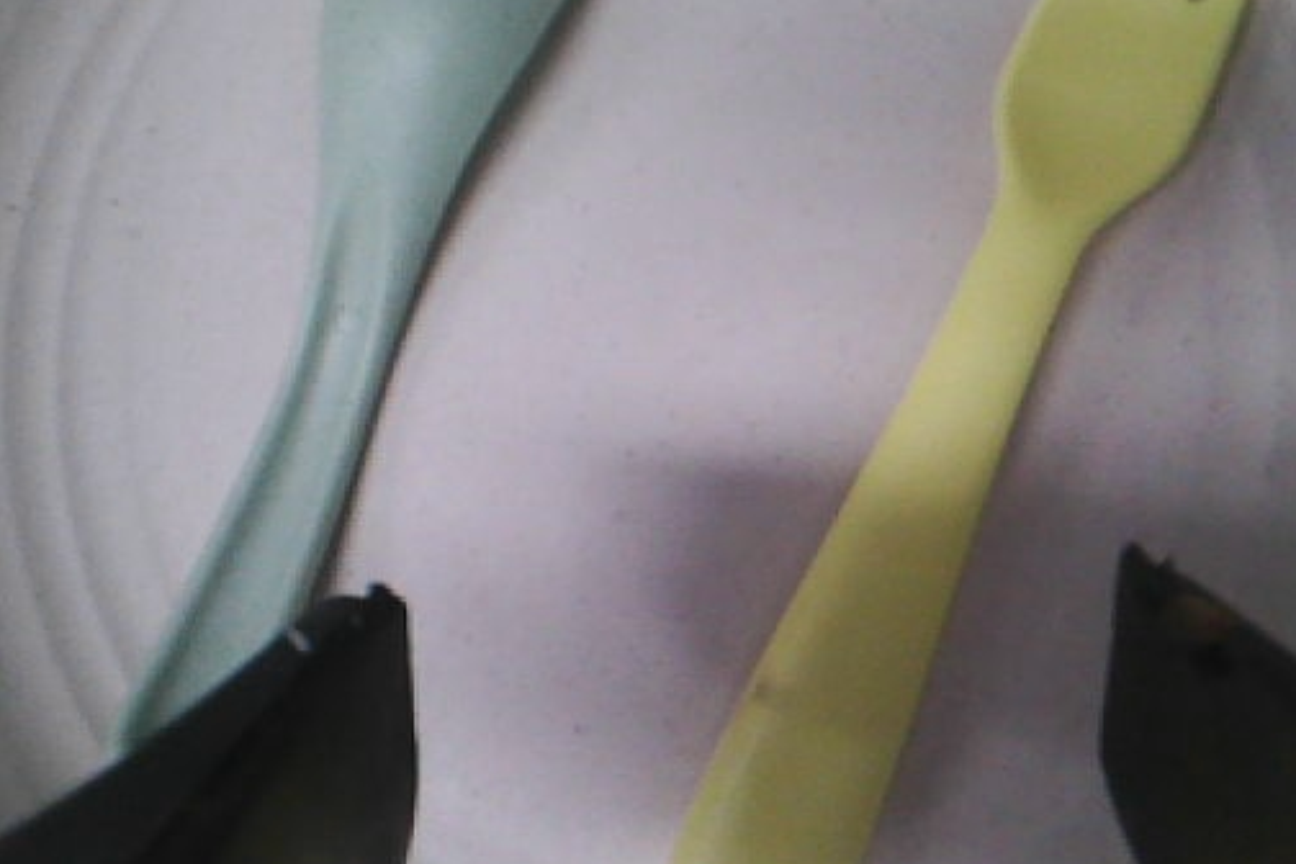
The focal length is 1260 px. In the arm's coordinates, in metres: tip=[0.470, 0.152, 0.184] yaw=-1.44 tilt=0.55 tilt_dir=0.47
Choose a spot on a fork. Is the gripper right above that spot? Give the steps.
Fork: pixel (1114, 65)
Going straight down, the gripper lands at: (832, 638)
Gap right in the picture ≈ 0.039 m
Gap up in the picture ≈ 0.073 m
Picture right, in the arm's axes = (cos(yaw), sin(yaw)) = (cos(-1.44), sin(-1.44)) = (0.130, -0.991)
Picture up, in the arm's axes = (-sin(yaw), cos(yaw)) = (0.991, 0.130)
Move = gap right · picture right + gap up · picture up = 0.039 · (0.130, -0.991) + 0.073 · (0.991, 0.130) = (0.077, -0.029) m
Target = tip + move = (0.470, 0.152) + (0.077, -0.029) = (0.547, 0.123) m
Length of the move = √(0.077² + (-0.029)²) = 0.082 m
Lined up (within 0.02 m)? 0.082 ≥ 0.02, so no
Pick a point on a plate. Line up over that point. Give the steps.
Plate: pixel (703, 253)
Going straight down, the gripper lands at: (832, 638)
Gap right in the picture ≈ -0.017 m
Gap up in the picture ≈ 0.053 m
Picture right, in the arm's axes = (cos(yaw), sin(yaw)) = (cos(-1.44), sin(-1.44)) = (0.130, -0.991)
Picture up, in the arm's axes = (-sin(yaw), cos(yaw)) = (0.991, 0.130)
Move = gap right · picture right + gap up · picture up = -0.017 · (0.130, -0.991) + 0.053 · (0.991, 0.130) = (0.050, 0.024) m
Target = tip + move = (0.470, 0.152) + (0.050, 0.024) = (0.520, 0.176) m
Length of the move = √(0.050² + 0.024²) = 0.055 m
Already lined up (within 0.02 m)? 0.055 ≥ 0.02, so no
